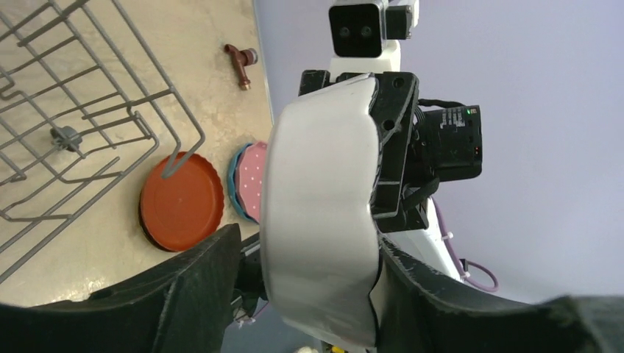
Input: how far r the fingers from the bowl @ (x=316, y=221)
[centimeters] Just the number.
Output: 4.0
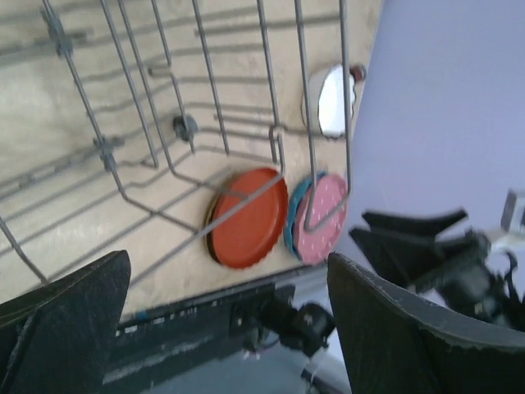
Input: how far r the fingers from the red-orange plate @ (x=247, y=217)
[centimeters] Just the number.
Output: 43.2
